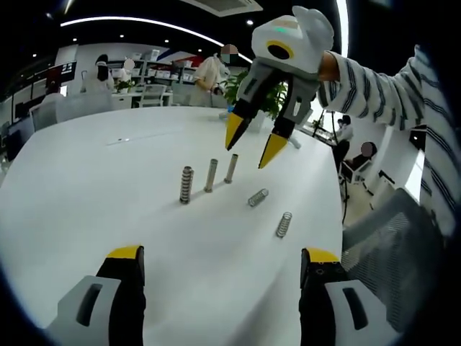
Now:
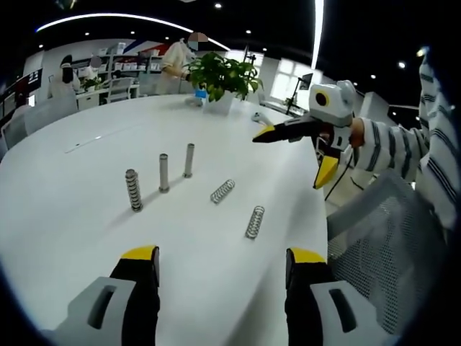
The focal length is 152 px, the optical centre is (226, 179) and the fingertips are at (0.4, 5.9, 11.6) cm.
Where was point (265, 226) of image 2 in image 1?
[291, 229]
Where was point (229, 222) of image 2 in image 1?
[262, 223]
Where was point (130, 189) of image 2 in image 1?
[184, 183]
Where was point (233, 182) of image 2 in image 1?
[266, 191]
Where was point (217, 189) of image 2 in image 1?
[254, 196]
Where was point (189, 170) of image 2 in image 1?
[230, 177]
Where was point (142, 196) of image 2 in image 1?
[191, 192]
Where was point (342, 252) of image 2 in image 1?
[354, 263]
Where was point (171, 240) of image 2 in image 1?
[208, 234]
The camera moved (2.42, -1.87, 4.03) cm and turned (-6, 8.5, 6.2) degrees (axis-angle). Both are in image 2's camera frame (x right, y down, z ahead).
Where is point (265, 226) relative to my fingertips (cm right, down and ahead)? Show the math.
Match in image 1: (291, 229)
Lens distortion: too large to triangulate
Depth ≈ 20.4 cm
Right of the camera ≈ 5.5 cm
Down from the camera ≈ 6.7 cm
Offset = (right, down, depth) - fingertips = (5.5, 6.7, 20.4) - (0.4, 5.9, 11.6) = (5.1, 0.8, 8.8) cm
Between the fingers? no
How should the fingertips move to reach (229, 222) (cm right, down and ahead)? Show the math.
Match in image 1: (262, 223)
Lens distortion: small
Without the rotation = (262, 223) rotated by (6, -8.5, -6.2) degrees = (242, 203)
Disparity in y = 203 - 222 = -19 px
Pixels from centre = 203 - 179 = 24 px
Depth = (focal length × move down - pixels from centre × move ahead) / disparity = (152 × (-1.87) - 24 × 4.03) / (-19) = (-284.24 - 96.72) / (-19) = -380.96 / (-19) = 20.1 cm
Right of the camera = (x - centre x) × depth / focal length = (229 - 226) × 20.1 / 152 = 0.4 cm
Down from the camera = (y - centre y) × depth / focal length = (222 - 179) × 20.1 / 152 = 5.7 cm
Offset = (right, down, depth) - fingertips = (0.4, 5.7, 20.1) - (0.4, 5.9, 11.6) = (0.0, -0.2, 8.5) cm
Between the fingers? no
